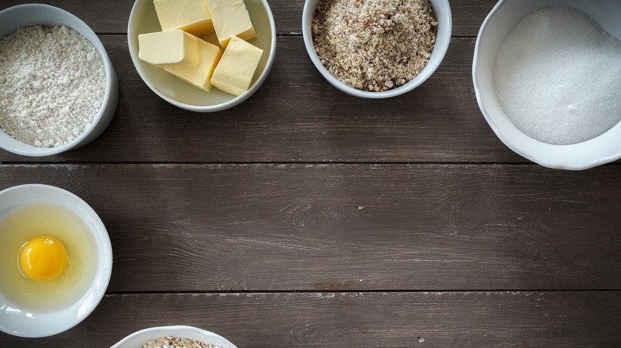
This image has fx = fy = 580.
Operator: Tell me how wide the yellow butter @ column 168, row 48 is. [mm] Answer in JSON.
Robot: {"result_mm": 28}
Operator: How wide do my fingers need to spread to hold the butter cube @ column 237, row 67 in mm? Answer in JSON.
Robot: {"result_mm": 29}
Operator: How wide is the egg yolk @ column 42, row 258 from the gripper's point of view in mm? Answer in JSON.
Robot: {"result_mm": 40}
